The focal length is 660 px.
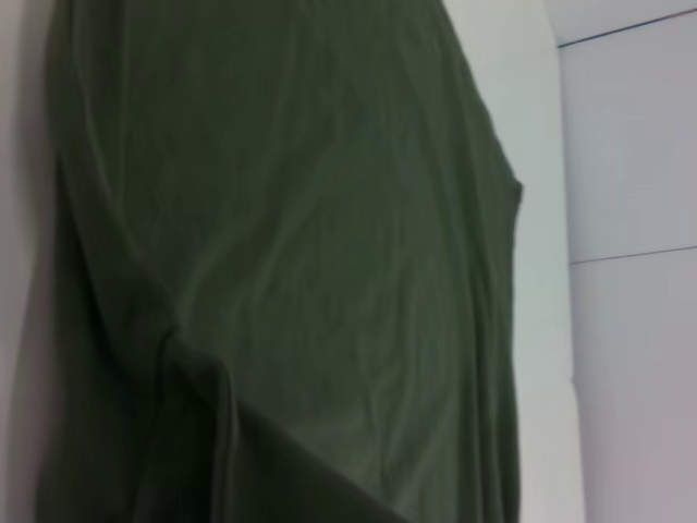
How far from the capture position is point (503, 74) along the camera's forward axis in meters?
0.711

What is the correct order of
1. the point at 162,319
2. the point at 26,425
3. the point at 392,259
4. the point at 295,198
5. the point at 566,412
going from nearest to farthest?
1. the point at 26,425
2. the point at 162,319
3. the point at 295,198
4. the point at 392,259
5. the point at 566,412

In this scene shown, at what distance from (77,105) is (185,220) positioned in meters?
0.052

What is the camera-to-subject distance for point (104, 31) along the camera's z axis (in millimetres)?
208

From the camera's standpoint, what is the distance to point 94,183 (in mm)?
194

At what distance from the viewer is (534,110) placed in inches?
32.89

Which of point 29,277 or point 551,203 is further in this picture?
point 551,203

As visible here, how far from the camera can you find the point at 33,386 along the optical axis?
0.560ft

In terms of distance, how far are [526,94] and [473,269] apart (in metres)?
0.382

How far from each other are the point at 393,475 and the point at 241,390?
0.446ft

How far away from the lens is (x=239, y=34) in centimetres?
27.6

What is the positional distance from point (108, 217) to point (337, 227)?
14.9 cm

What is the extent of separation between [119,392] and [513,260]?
0.500 m

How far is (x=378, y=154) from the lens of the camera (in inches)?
15.24

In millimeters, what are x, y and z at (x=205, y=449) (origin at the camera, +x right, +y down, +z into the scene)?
(-41, 56, 201)

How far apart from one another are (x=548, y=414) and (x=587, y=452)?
19.3cm

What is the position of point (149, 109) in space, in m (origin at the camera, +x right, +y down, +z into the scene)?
(-0.064, -0.052, 0.222)

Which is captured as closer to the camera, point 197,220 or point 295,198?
point 197,220

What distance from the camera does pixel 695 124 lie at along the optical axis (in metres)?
0.935

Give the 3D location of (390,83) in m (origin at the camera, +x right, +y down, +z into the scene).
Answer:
(0.031, -0.115, 0.419)

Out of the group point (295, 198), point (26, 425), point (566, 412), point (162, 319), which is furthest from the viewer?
point (566, 412)

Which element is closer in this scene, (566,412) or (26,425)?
(26,425)

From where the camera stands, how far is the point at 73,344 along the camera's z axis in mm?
183
